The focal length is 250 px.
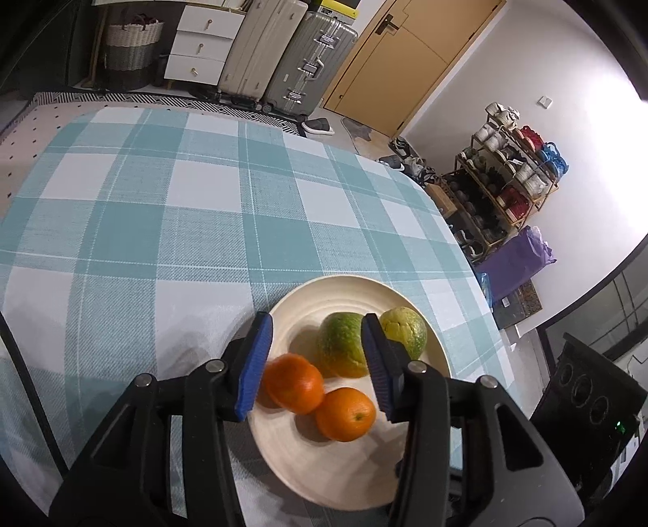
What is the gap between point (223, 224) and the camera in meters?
0.215

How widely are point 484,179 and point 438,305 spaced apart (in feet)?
4.969

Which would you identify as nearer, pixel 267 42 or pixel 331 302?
pixel 331 302

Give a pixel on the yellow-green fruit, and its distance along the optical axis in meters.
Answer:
[405, 330], 0.181 meters

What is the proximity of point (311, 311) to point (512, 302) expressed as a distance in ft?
5.485

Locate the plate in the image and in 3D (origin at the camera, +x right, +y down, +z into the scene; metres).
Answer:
(283, 312), at (-0.024, 0.041, 0.170)

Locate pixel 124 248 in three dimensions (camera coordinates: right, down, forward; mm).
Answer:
(-152, -4, 153)

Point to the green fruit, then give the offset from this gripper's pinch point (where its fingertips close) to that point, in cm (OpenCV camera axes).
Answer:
(340,345), offset (1.5, 2.4, 2.2)

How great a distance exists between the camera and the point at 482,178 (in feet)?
4.421

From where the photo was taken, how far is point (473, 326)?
32.1cm

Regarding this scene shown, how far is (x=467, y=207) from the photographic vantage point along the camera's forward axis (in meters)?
1.450

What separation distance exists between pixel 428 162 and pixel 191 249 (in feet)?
7.652

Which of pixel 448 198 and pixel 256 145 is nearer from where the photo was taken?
pixel 256 145

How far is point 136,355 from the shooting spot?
12.0cm

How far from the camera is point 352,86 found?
176.3cm

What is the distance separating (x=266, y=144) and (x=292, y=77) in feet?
4.036

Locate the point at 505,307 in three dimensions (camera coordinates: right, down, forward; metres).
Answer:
(1.238, 0.351, 1.276)

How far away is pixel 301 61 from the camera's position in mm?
1102

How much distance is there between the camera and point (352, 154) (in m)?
0.437

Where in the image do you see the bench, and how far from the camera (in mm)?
(161, 202), 193 mm

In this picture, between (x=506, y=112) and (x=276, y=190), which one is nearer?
(x=276, y=190)
